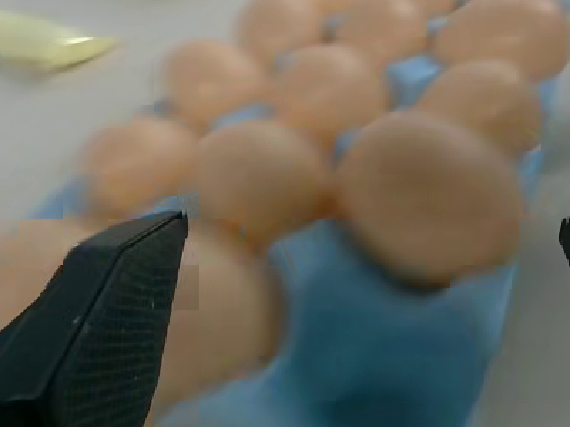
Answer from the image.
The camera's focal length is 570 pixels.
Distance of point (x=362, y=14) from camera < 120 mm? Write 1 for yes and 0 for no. 0
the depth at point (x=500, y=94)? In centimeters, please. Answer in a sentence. In camera coordinates, point (x=500, y=94) has a depth of 16.3 cm.
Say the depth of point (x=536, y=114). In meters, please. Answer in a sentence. Relative to the camera, point (x=536, y=114) sits at a depth of 0.167 m.
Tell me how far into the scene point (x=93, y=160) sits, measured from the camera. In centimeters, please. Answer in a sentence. The estimated depth of point (x=93, y=160) from the camera is 17.8 cm.
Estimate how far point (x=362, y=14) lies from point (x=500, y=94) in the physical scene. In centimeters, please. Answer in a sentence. The segment joining point (x=500, y=94) and point (x=362, y=14) has a length of 10.2 cm.
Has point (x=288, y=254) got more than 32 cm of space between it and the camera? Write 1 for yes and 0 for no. 0
